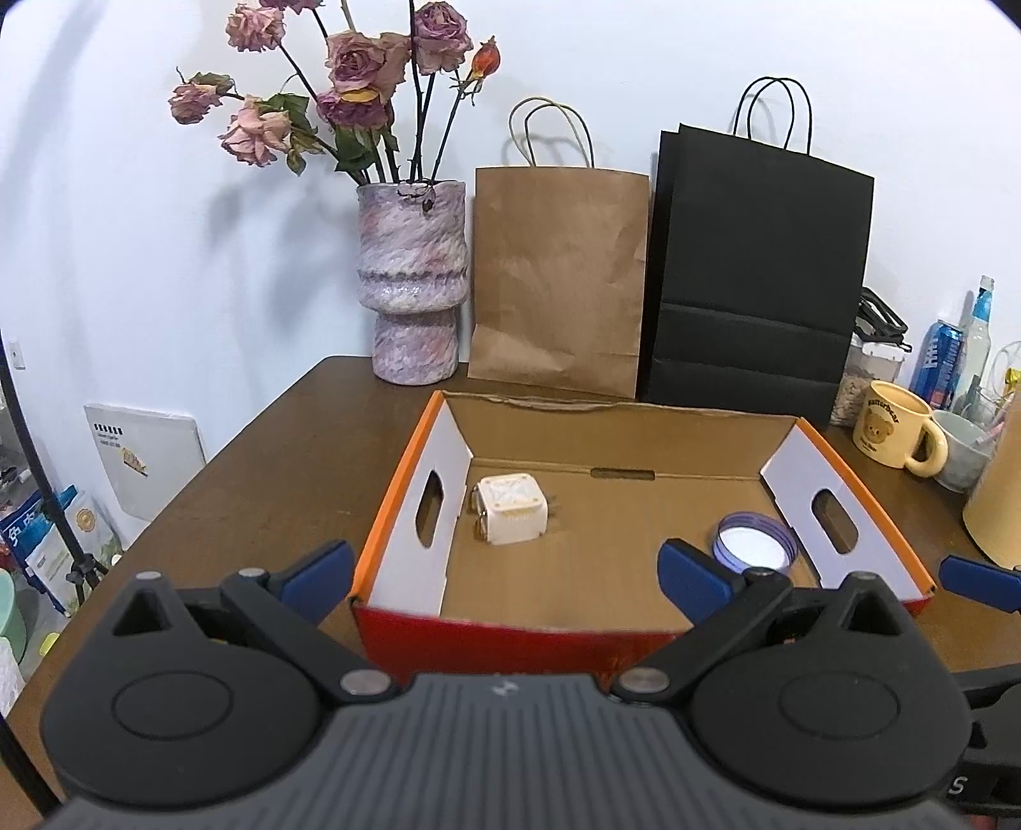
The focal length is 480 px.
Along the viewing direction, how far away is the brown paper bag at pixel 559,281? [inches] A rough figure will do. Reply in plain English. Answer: From the lens, the brown paper bag at pixel 559,281 is about 21 inches away.
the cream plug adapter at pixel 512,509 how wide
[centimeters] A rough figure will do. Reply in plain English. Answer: A gripper closing on the cream plug adapter at pixel 512,509 needs an opening of about 5 centimeters.
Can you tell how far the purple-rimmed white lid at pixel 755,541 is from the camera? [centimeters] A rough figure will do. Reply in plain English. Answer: From where the picture was taken, the purple-rimmed white lid at pixel 755,541 is about 33 centimeters away.
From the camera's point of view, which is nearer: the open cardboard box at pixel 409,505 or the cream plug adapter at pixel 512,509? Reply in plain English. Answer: Of the two, the open cardboard box at pixel 409,505 and the cream plug adapter at pixel 512,509, the one nearest the camera is the open cardboard box.
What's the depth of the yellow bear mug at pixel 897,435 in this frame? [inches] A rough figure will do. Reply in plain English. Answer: The camera sees the yellow bear mug at pixel 897,435 at a depth of 17 inches.
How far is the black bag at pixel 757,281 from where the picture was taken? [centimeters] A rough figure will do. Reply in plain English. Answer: Seen from the camera, the black bag at pixel 757,281 lies at a depth of 46 centimeters.
